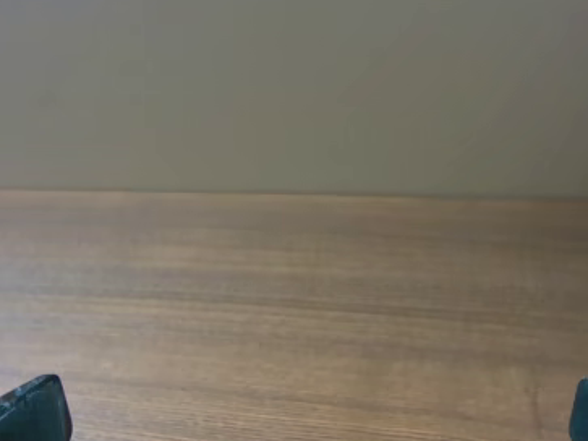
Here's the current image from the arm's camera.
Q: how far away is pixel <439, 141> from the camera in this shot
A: about 0.579 metres
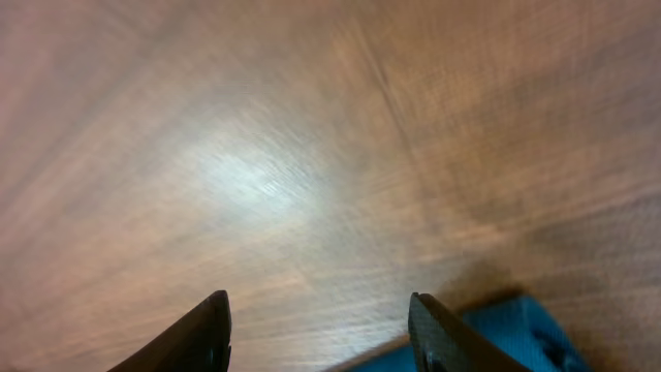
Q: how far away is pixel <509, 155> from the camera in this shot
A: about 0.121 metres
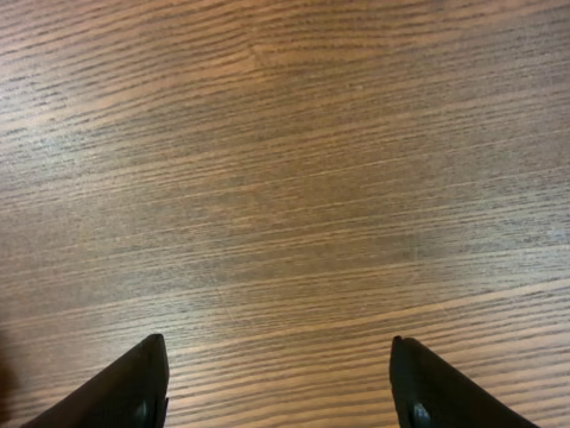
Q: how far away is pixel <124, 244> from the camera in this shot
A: about 0.181 metres
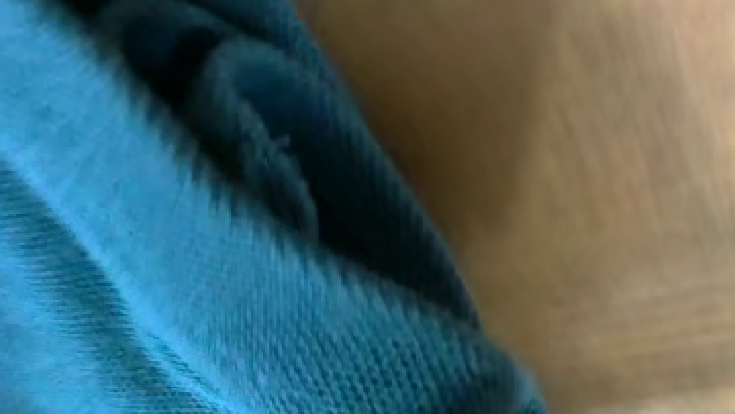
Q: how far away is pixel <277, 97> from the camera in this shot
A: about 0.082 metres
